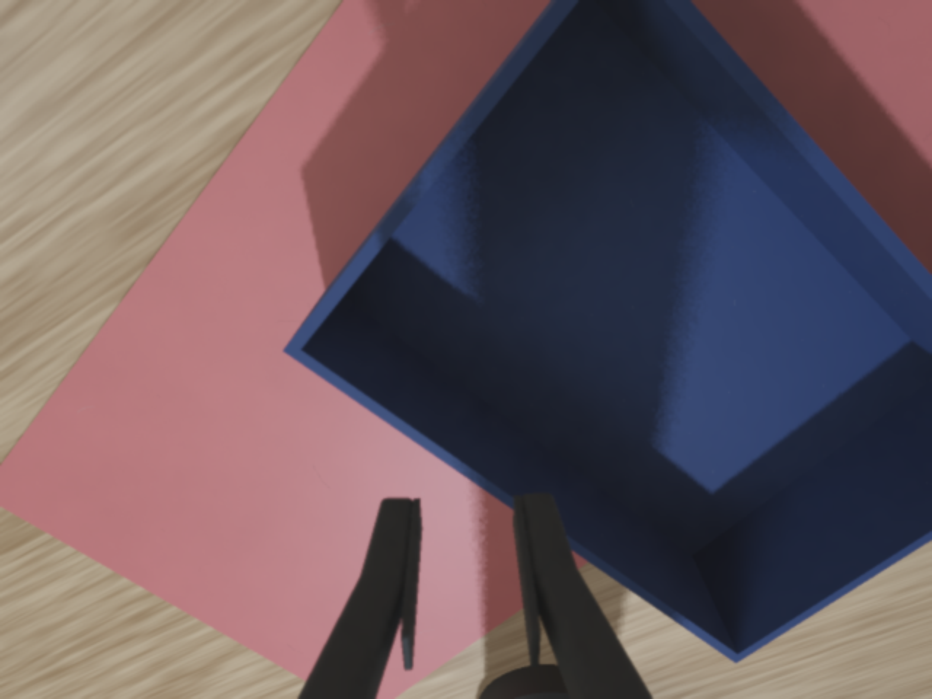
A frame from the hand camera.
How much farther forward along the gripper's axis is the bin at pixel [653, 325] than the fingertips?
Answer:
roughly 11.2 cm
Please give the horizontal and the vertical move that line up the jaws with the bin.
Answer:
8.6 cm to the right; 0.5 cm up
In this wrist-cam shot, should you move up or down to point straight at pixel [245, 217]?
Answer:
up
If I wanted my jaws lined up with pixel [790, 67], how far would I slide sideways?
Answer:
12.3 cm to the right
